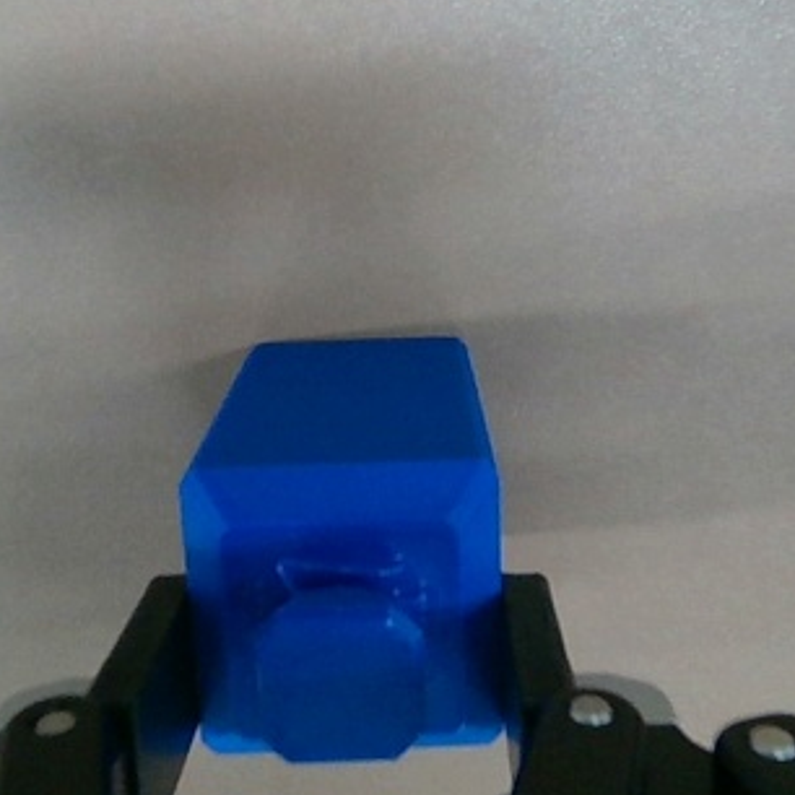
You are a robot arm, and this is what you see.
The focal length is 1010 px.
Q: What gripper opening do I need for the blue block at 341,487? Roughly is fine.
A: Around 4cm across.
